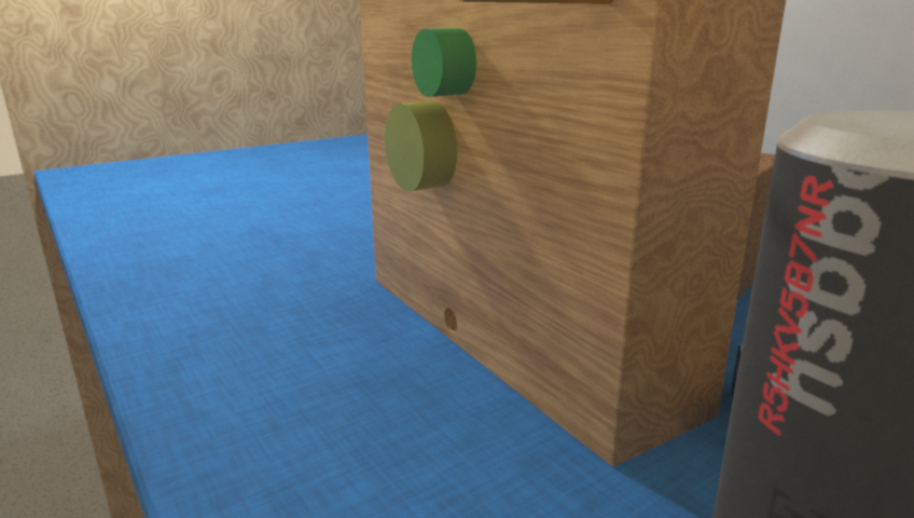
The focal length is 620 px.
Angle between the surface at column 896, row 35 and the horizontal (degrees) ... 90°
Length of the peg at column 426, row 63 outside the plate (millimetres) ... 16 millimetres
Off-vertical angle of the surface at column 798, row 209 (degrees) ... 0°
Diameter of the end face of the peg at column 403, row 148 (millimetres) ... 40 millimetres
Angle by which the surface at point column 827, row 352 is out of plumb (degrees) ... 0°
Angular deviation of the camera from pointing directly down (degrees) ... 70°
